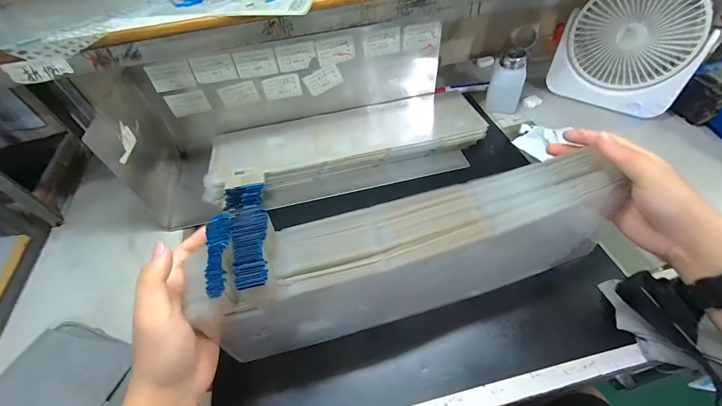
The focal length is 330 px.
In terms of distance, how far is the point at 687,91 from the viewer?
55.0 centimetres

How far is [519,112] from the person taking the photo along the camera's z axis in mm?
612

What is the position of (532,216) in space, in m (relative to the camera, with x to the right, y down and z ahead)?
(0.163, 0.013, 0.313)

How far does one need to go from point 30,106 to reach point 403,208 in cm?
76.3

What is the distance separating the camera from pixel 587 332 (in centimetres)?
35.7

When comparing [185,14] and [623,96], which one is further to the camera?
[623,96]

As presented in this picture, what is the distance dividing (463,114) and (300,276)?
0.421m

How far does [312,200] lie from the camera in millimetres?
532

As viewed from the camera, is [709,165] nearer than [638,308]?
No

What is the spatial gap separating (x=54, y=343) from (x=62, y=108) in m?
0.468

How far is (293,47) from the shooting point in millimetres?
500

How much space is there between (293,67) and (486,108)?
35.9 cm

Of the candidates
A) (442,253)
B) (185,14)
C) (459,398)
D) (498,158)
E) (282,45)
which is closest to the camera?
(442,253)

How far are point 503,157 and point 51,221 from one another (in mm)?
726

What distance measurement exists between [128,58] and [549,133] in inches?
23.51

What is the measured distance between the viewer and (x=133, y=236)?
1.590ft

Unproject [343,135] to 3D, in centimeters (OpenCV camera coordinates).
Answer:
(-3.2, -12.2, 59.8)

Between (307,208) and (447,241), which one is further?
(307,208)

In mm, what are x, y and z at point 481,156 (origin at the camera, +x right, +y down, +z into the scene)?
(200, -77, 548)

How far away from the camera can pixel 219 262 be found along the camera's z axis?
0.264 m

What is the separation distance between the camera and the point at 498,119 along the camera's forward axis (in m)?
0.607

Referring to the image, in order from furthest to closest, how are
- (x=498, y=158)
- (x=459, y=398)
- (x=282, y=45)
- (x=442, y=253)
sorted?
(x=498, y=158)
(x=282, y=45)
(x=459, y=398)
(x=442, y=253)

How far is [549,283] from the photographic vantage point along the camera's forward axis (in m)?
0.393
